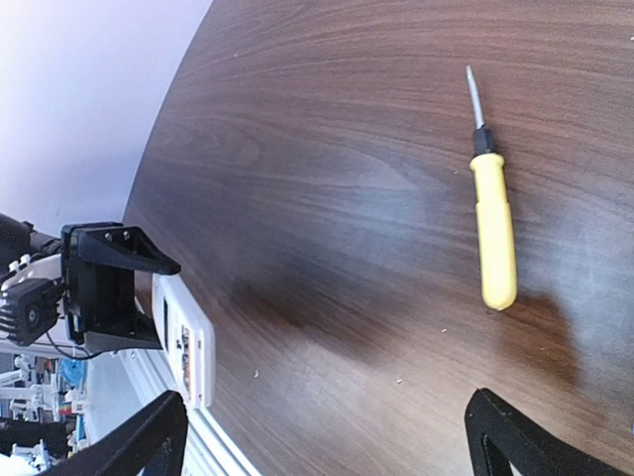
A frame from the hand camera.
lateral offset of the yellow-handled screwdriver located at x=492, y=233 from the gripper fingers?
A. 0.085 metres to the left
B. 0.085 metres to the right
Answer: B
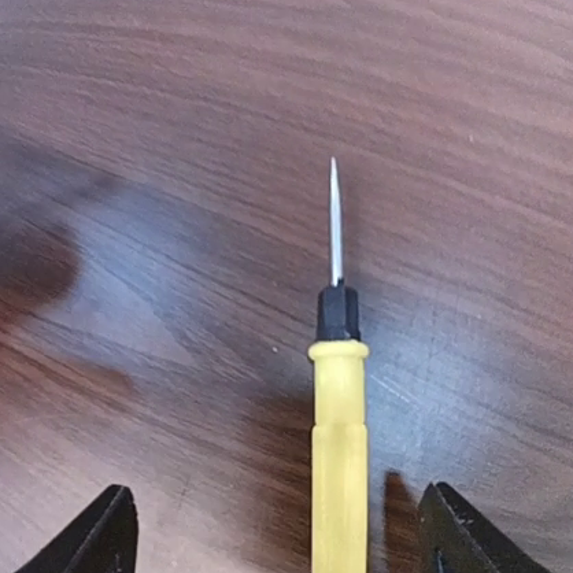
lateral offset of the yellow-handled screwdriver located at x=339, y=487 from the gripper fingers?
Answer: 0.019 metres to the right
